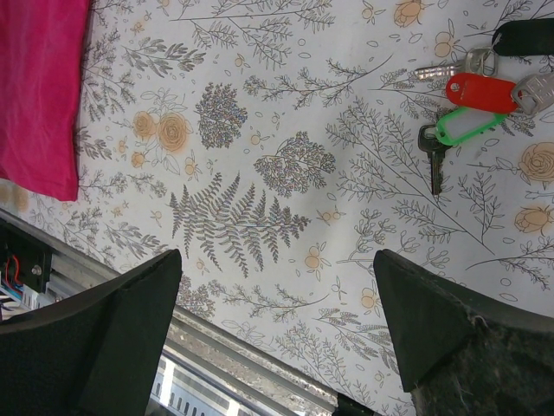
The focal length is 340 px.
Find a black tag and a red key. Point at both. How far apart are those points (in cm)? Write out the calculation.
Black tag: pixel (524, 38), depth ~ 21.7 cm
Red key: pixel (468, 90), depth ~ 23.1 cm
Offset across the image ~ 4.1 cm
Depth offset = 23.1 - 21.7 = 1.4 cm
Straight-line distance = sqrt(offset across the image**2 + depth offset**2) = sqrt(4.1**2 + 1.4**2) = 4.3 cm
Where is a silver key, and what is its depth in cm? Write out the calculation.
Pixel: (533, 91)
Opposite edges: (532, 74), (532, 115)
Size in the image = 115 - 74 = 41 px
Real size ~ 2.6 cm
Distance = focal length * real size / size in the image = 340 * 2.6 / 41 = 21.6 cm
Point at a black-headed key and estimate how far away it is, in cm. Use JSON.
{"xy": [428, 142], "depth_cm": 25.1}
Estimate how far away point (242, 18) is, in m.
0.301
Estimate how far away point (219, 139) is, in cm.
32.6
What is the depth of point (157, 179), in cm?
36.4
